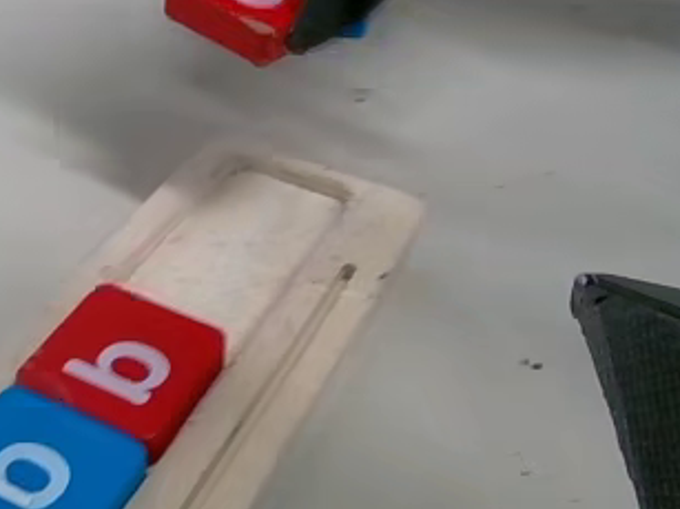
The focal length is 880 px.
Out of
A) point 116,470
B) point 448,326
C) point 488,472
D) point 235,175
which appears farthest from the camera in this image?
point 235,175

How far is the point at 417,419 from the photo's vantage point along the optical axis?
0.573 feet

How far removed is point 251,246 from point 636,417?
0.12 metres

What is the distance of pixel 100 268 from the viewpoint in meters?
0.19

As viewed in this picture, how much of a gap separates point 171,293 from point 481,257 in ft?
0.24

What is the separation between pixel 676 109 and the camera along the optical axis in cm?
28.1

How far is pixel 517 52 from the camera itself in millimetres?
299

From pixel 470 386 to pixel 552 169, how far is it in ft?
0.29

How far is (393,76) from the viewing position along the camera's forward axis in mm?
277

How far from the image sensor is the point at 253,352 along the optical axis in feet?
0.58

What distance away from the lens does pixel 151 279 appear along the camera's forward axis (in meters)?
0.19

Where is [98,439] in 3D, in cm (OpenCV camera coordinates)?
(-4.2, 3.2, 14.9)

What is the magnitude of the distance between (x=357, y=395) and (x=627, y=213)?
0.323 ft

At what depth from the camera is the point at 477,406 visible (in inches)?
7.06

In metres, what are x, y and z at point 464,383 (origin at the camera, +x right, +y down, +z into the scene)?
(0.025, 0.026, 0.183)

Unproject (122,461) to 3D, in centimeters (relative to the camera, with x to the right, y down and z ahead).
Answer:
(-3.7, 3.5, 14.6)

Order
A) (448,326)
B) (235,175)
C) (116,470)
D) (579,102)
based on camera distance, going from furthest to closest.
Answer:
1. (579,102)
2. (235,175)
3. (448,326)
4. (116,470)

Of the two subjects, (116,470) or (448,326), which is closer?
(116,470)

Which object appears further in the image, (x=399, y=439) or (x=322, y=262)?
(x=322, y=262)

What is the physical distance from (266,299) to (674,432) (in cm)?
11.7

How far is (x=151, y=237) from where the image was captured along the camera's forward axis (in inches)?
8.03

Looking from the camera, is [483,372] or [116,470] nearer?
[116,470]

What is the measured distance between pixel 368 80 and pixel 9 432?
6.53 inches
